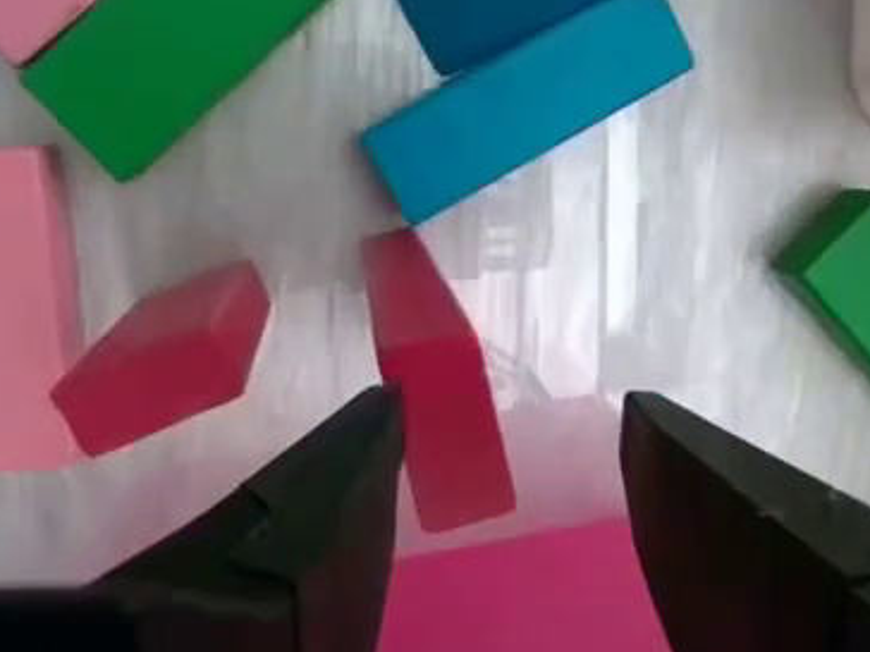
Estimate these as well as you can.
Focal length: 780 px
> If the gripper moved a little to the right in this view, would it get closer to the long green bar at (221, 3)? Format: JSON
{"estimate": "no"}
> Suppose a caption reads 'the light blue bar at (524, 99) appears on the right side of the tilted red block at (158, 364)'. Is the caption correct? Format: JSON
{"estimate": "yes"}
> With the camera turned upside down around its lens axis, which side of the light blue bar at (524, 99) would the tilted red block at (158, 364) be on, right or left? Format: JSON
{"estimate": "right"}
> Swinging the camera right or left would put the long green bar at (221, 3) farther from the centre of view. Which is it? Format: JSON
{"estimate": "right"}
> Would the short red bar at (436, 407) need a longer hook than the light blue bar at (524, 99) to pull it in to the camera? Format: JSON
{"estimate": "no"}
